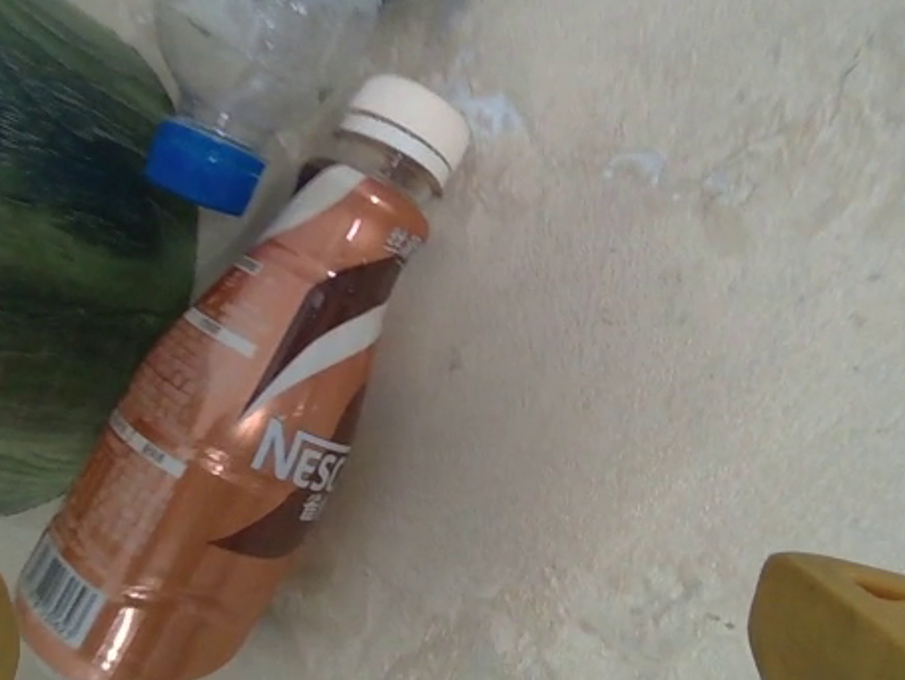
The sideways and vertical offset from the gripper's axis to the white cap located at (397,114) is 0.5 centimeters right and 3.1 centimeters up.
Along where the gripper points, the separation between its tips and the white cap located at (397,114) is 12.6 centimeters.
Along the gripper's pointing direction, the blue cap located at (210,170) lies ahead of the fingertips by 12.8 centimeters.
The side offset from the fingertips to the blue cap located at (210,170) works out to 4.3 centimeters left.
